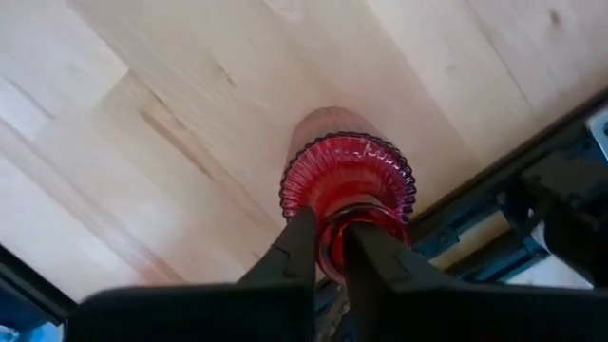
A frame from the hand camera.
<question>How much distance separates the camera from the spot at (178, 116)? (in cm)</question>
<answer>The spot at (178, 116) sits about 19.9 cm away.</answer>
<question>Is the spot at (256, 189) more than 10 cm from where the picture was taken? (Y/N)</question>
<answer>Y</answer>
<question>What is the distance between the camera and the spot at (48, 203)? (in cm)</question>
<answer>Roughly 22.0 cm from the viewpoint.</answer>
<question>Is the spot at (213, 230) nearer to the camera than the spot at (370, 211), or the other way round?</question>
<answer>The nearer one is the spot at (370, 211).</answer>
<question>What depth does the camera see the spot at (159, 126) at? (in cm)</question>
<answer>It's 20.1 cm away.</answer>
